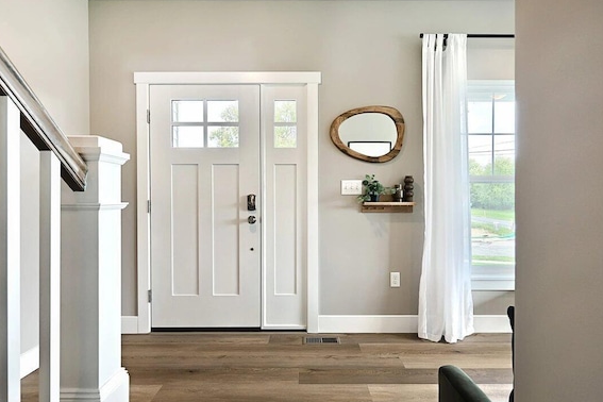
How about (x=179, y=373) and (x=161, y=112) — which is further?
(x=161, y=112)

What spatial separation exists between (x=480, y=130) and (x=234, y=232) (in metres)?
2.17

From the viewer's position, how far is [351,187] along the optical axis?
3.57 m

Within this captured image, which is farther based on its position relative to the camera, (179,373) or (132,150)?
(132,150)

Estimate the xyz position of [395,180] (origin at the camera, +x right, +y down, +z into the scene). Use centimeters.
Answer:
(76, -17, 356)

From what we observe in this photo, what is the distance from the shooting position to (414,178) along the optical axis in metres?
3.56

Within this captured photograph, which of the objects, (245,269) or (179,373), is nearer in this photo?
(179,373)

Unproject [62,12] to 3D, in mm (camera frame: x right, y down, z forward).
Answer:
(-1722, -1360, 3250)

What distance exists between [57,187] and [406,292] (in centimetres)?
295

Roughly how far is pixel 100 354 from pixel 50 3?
276 centimetres

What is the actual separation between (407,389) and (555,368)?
6.38 feet

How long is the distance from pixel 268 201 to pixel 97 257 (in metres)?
2.27

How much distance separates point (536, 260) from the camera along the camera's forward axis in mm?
763

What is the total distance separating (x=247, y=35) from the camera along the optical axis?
3.56 meters

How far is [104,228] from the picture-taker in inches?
54.9

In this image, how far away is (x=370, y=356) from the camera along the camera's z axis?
298cm

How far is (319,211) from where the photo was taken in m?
3.59

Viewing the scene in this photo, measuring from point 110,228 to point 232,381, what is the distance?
5.02 feet

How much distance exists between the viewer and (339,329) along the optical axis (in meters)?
3.55

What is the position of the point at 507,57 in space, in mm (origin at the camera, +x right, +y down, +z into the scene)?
(1656, -1147, 3499)

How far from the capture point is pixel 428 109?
3.42 m
